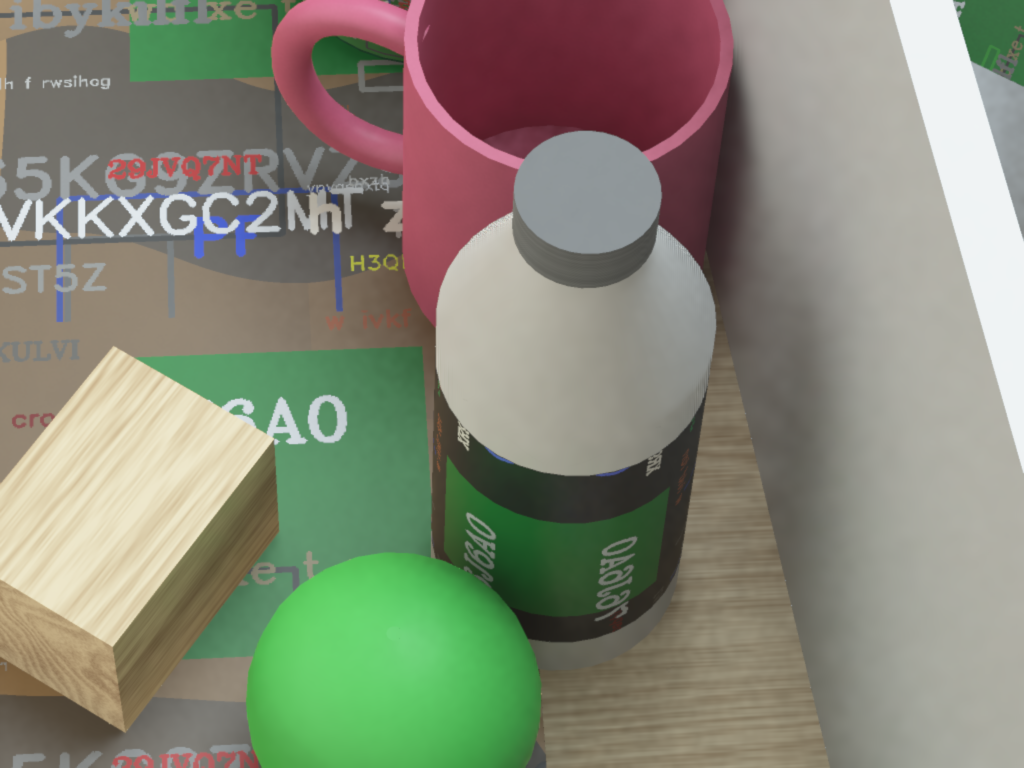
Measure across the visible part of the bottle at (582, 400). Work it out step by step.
True size ≈ 5.9 cm
Opposite edges: (434, 396), (704, 405)
Apparent size = √((704 − 434)² + (405 − 396)²) = 270 px
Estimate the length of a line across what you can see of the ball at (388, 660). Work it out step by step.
True size ≈ 6.3 cm
Opposite edges: (252, 660), (535, 660)
Apparent size = 535 − 252 = 283 px
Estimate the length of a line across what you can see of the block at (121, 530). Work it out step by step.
True size ≈ 7.9 cm
Opposite edges: (18, 667), (217, 406)
Apparent size = √((217 − 18)² + (667 − 406)²) = 328 px
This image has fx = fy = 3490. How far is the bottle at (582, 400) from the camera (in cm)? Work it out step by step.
Distance = focal length × true size ÷ apparent size = 3490 × 5.9 ÷ 270 = 76.3 cm
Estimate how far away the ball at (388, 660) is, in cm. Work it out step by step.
Distance = focal length × true size ÷ apparent size = 3490 × 6.3 ÷ 283 = 77.7 cm
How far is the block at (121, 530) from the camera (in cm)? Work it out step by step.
Distance = focal length × true size ÷ apparent size = 3490 × 7.9 ÷ 328 = 84.1 cm
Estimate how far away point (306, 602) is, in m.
0.773
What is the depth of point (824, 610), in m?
0.801
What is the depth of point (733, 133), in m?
0.834
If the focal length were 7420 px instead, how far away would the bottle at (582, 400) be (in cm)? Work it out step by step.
Distance = focal length × true size ÷ apparent size = 7420 × 5.9 ÷ 270 = 162.1 cm
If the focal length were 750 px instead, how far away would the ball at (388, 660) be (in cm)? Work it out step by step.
Distance = focal length × true size ÷ apparent size = 750 × 6.3 ÷ 283 = 16.7 cm
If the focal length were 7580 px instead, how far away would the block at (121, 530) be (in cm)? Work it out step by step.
Distance = focal length × true size ÷ apparent size = 7580 × 7.9 ÷ 328 = 182.6 cm
